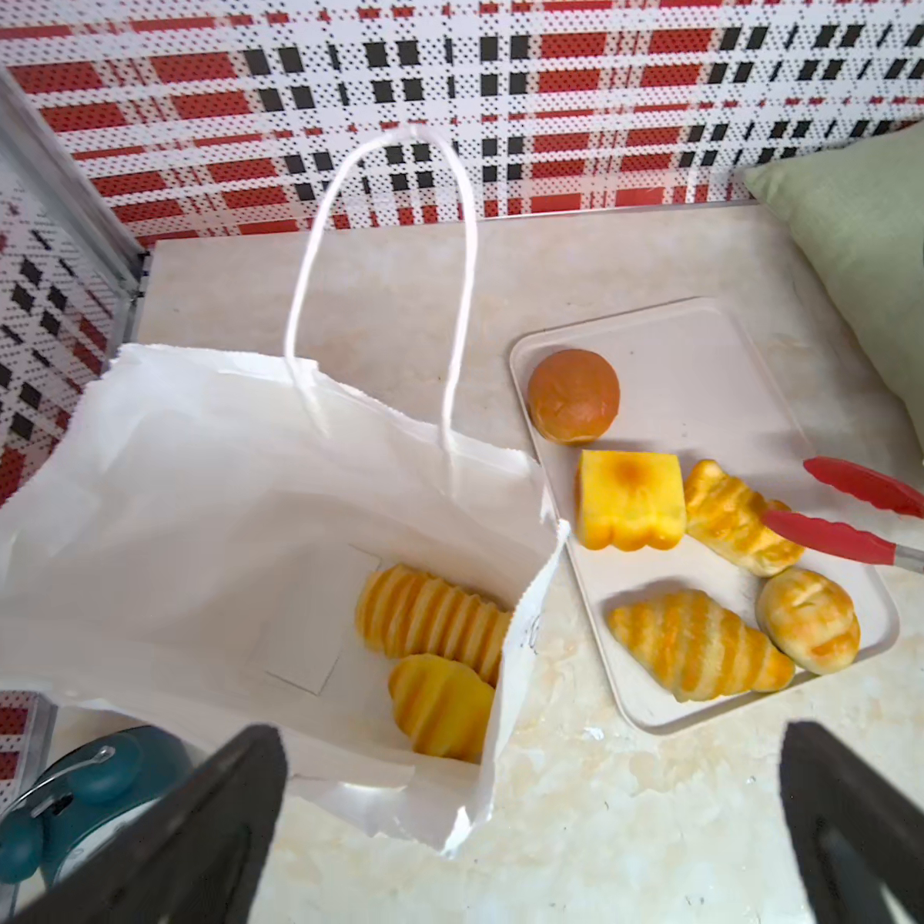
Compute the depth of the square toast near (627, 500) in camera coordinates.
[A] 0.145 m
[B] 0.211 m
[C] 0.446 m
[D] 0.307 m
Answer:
C
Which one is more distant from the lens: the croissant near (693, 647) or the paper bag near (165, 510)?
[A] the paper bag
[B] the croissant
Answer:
B
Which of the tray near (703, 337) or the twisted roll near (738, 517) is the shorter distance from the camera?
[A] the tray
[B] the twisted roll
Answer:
B
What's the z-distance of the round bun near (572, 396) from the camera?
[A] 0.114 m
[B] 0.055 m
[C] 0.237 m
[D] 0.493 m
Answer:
D
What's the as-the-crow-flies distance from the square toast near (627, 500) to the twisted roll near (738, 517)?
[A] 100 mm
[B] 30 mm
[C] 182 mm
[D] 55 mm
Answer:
A
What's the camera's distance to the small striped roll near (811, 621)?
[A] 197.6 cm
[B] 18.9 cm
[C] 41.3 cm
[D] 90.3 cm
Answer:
C
